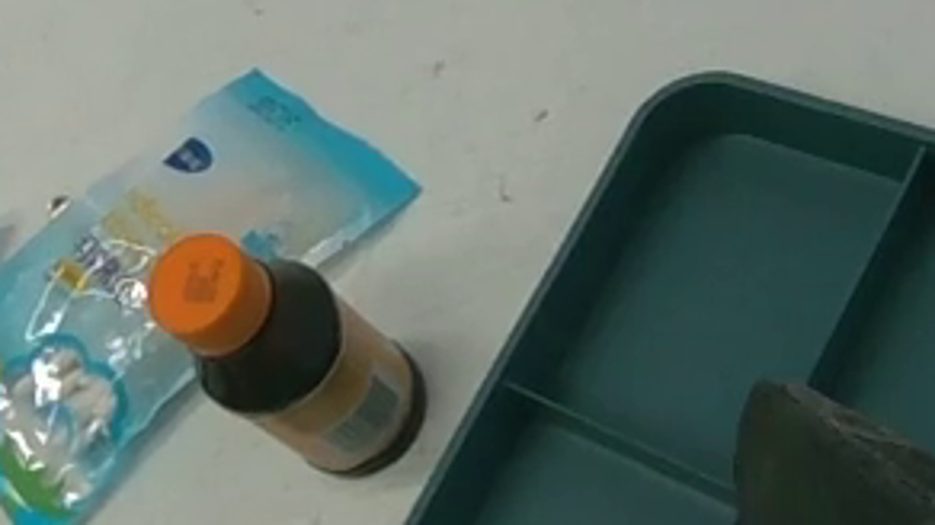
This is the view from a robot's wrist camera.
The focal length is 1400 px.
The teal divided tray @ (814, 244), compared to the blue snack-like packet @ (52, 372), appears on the right side in the image.
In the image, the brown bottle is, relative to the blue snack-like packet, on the right.
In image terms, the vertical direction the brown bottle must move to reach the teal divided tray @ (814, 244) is up.
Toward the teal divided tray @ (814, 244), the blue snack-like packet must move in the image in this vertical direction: up.
